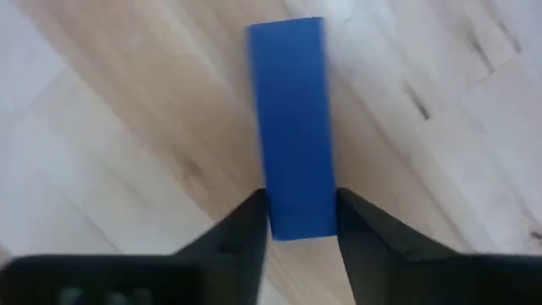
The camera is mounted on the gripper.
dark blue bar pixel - 288,126
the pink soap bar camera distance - Not in frame
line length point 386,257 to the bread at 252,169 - No bread in this image
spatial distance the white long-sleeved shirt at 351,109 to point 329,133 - Can't see any white long-sleeved shirt
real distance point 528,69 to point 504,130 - 2.1cm
